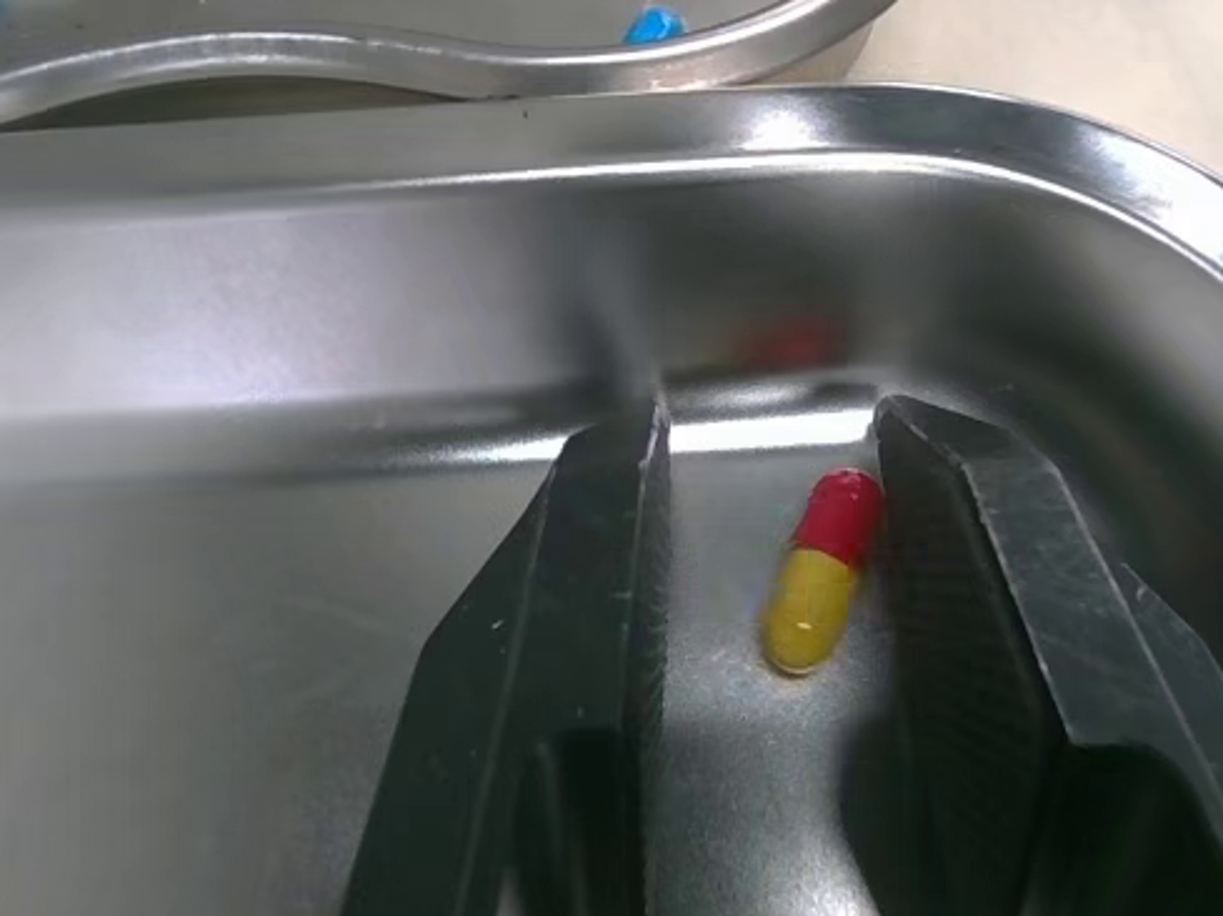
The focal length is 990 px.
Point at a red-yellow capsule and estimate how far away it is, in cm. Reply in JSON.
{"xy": [806, 611], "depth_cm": 9.4}
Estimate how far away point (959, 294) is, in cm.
10.2
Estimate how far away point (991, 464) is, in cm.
8.1
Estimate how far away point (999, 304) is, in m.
0.102
